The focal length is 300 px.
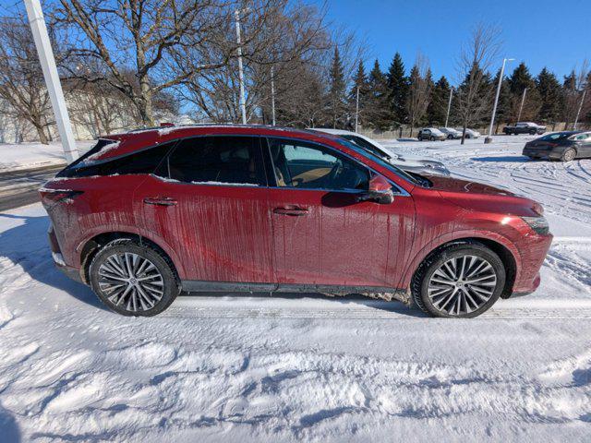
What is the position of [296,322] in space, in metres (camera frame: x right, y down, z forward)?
(0.01, 0.94, 2.73)

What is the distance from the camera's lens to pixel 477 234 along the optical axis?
2.58 m

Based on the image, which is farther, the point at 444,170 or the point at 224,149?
the point at 444,170

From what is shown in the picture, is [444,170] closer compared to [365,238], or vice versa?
[365,238]

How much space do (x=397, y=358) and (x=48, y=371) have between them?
2625 mm

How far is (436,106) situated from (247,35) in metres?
52.6

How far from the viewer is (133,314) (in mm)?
2859

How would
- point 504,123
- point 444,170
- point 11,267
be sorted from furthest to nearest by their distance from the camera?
1. point 504,123
2. point 444,170
3. point 11,267

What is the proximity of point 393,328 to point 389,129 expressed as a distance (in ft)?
177

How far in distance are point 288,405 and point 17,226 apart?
628 centimetres

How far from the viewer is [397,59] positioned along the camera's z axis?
5247 centimetres

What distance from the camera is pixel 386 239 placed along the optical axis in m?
2.59

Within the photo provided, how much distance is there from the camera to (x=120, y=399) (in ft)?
6.39

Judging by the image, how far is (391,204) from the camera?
253 cm

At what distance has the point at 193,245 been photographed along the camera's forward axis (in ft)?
8.86

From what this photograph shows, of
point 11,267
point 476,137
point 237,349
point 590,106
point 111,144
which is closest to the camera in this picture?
point 237,349

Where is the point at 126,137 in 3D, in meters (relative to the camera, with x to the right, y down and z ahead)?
(-1.61, -0.81, 2.83)

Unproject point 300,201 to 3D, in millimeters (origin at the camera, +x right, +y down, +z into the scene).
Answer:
(44, -171, 2537)

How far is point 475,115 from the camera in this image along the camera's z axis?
26359 millimetres

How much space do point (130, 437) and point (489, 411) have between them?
2.19 meters

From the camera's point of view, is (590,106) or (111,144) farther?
(590,106)

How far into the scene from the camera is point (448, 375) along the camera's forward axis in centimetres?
215

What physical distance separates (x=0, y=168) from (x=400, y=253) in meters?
21.1
